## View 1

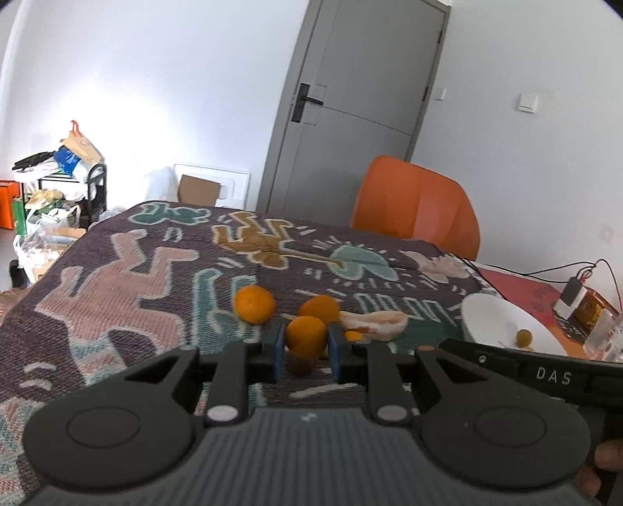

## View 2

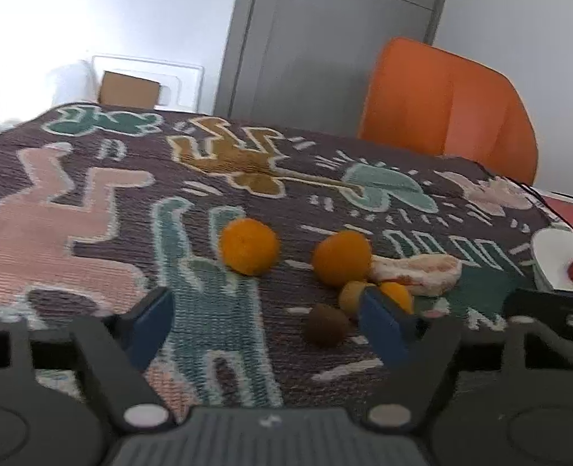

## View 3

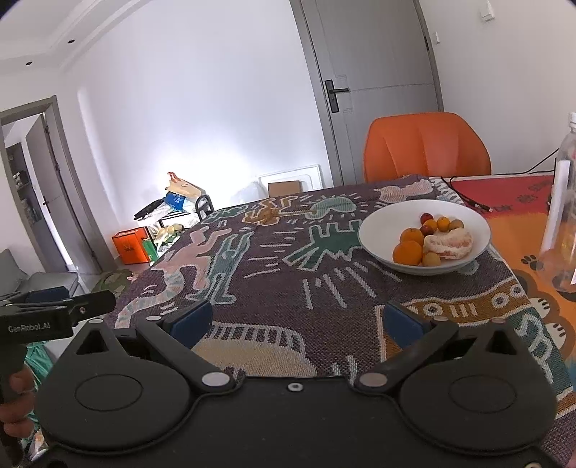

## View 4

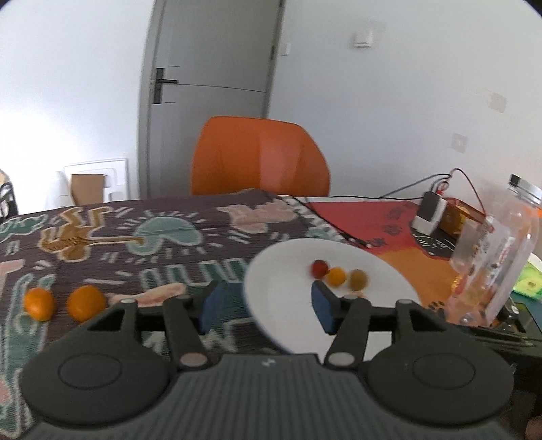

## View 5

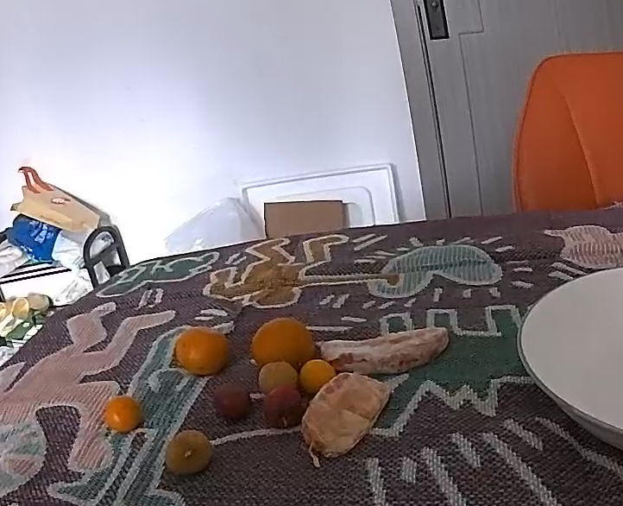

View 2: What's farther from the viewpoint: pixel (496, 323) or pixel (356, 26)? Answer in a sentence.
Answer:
Pixel (356, 26) is more distant.
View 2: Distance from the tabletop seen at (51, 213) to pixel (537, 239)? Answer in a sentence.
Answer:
I get 406 millimeters.
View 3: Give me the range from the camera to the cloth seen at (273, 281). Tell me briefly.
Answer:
Depth: 404 millimeters.
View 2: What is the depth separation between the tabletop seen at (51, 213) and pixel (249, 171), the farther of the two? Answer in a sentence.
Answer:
It's 126 millimeters farther away.
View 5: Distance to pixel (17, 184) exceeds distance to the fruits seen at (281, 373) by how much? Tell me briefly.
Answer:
Close to 1719 millimeters.
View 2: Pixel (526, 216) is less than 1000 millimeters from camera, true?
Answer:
Yep
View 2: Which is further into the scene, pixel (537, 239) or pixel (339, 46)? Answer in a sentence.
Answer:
My answer is pixel (339, 46).
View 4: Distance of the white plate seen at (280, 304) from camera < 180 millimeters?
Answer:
Nope
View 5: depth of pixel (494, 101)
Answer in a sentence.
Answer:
Pixel (494, 101) sits about 1744 millimeters away.
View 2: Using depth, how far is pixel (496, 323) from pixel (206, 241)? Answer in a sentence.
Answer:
I get 219 millimeters.
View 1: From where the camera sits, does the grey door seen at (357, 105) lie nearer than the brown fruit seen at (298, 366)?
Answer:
Nope
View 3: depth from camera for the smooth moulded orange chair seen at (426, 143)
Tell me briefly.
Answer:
Looks like 846 millimeters.
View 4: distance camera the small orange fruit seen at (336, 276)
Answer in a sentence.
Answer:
The small orange fruit seen at (336, 276) sits about 296 millimeters away.
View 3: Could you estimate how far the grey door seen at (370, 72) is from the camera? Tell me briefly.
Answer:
Close to 1496 millimeters.
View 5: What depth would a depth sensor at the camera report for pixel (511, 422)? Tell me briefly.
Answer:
Roughly 333 millimeters.
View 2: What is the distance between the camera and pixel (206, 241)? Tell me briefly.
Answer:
Somewhere near 280 millimeters.
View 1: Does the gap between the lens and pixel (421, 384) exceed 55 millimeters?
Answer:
Yep
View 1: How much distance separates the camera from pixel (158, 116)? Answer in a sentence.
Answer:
That's 1343 millimeters.
